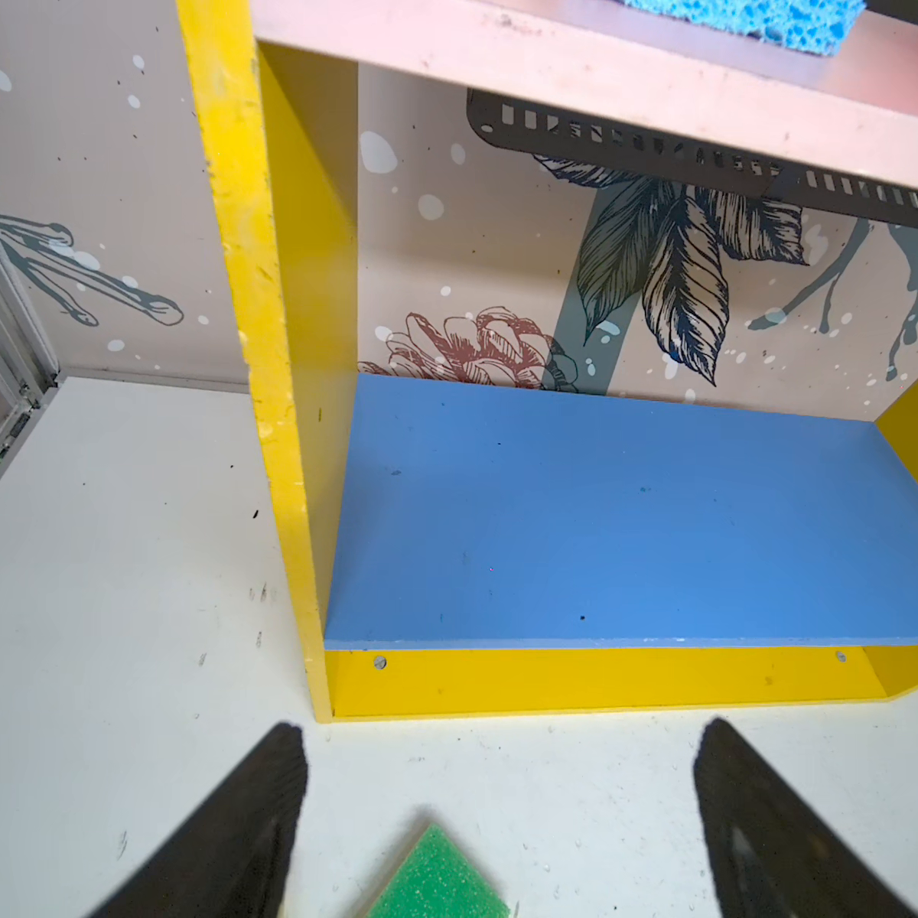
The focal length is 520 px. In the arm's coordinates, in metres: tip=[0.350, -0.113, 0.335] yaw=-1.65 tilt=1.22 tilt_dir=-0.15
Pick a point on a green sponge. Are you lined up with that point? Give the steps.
Green sponge: at (435, 887)
Spot straight below the gripper: (391, 899)
Gap right in the image ≈ 0.026 m
Gap up in the image ≈ 0.005 m
Image right, in the arm's axes = (cos(yaw), sin(yaw)) = (cos(-1.65), sin(-1.65)) = (-0.079, -0.997)
Image up, in the arm's axes = (-sin(yaw), cos(yaw)) = (0.997, -0.079)
Move = gap right × image right + gap up × image up = 0.026 × (-0.079, -0.997) + 0.005 × (0.997, -0.079) = (0.003, -0.026) m
Goal = tip + move = (0.350, -0.113) + (0.003, -0.026) = (0.353, -0.139) m
Length of the move = √(0.003² + (-0.026)²) = 0.026 m
Lined up (within 0.02 m)? 0.026 ≥ 0.02, so no
